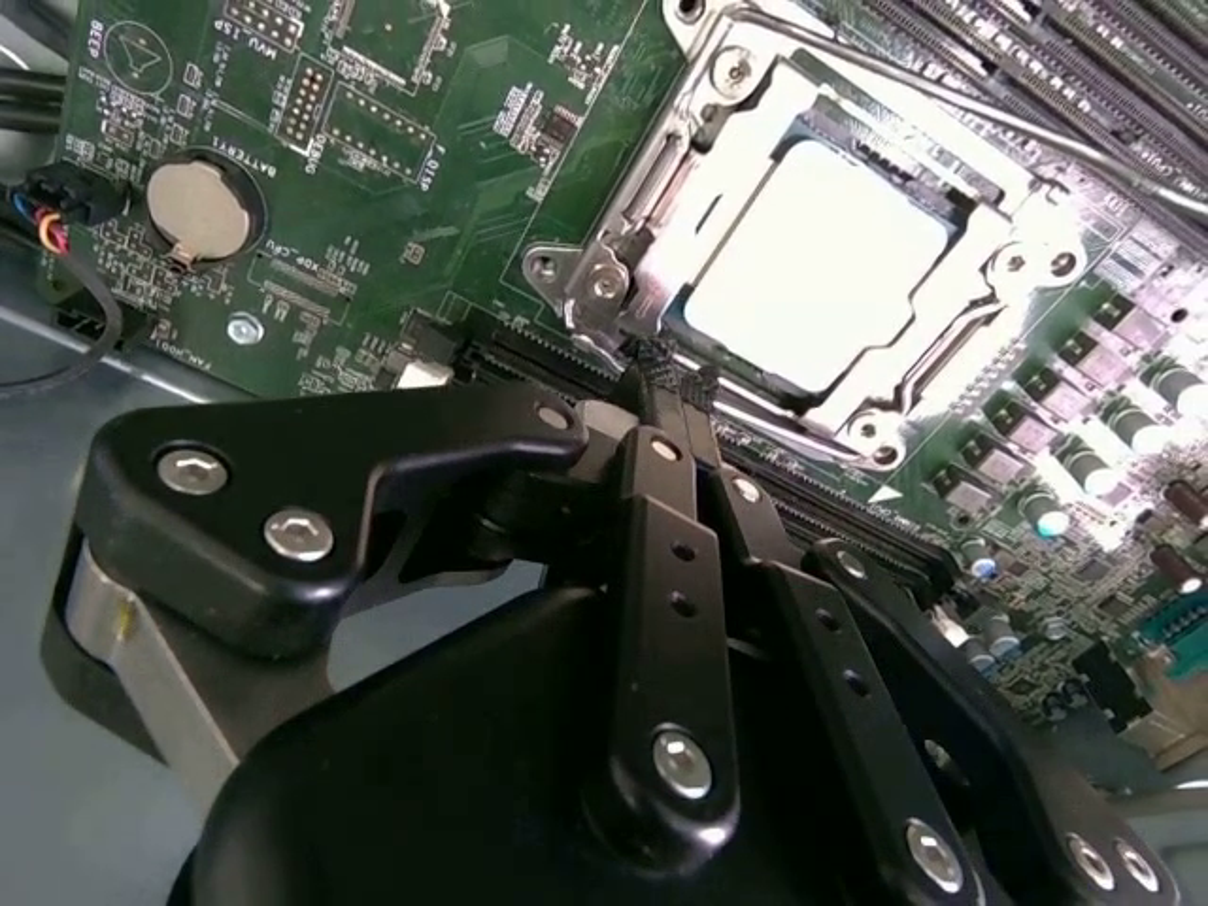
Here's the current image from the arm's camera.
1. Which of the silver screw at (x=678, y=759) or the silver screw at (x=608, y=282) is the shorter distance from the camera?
silver screw at (x=678, y=759)
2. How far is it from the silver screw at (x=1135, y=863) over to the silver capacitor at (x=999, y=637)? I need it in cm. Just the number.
13.7
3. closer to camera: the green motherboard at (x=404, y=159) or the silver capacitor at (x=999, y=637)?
green motherboard
